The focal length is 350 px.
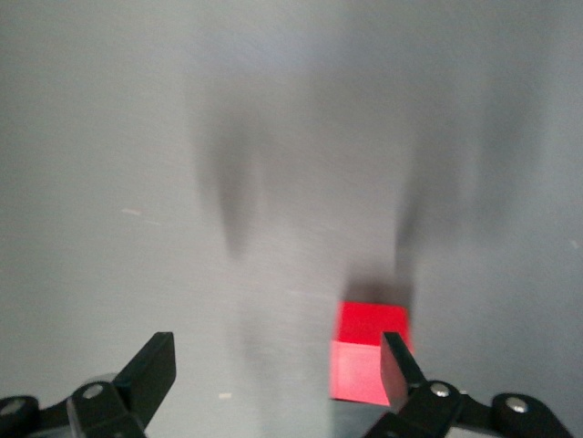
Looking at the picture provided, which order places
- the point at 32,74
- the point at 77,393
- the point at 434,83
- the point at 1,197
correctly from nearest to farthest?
1. the point at 77,393
2. the point at 434,83
3. the point at 32,74
4. the point at 1,197

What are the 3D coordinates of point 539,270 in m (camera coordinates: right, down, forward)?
(0.125, 0.026, 0.178)

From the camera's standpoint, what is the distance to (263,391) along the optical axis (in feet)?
0.718

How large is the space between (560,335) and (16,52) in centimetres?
32.0

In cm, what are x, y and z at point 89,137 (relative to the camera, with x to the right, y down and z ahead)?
(-10.9, -4.4, 18.7)

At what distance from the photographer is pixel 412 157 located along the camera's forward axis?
17.1cm

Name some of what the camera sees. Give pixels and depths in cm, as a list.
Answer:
- red cube (370, 360): 16.5 cm

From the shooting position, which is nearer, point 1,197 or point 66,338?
point 1,197

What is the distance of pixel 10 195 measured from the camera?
20.2 cm

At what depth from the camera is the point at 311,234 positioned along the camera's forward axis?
7.37 inches

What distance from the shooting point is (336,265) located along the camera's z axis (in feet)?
0.625

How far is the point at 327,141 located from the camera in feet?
0.568

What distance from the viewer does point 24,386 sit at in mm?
242

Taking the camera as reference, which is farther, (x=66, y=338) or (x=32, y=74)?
(x=66, y=338)

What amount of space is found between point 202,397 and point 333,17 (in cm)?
23.0

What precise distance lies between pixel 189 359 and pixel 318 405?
0.278ft

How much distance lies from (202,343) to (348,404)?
9.6 centimetres

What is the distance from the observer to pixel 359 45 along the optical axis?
0.523ft
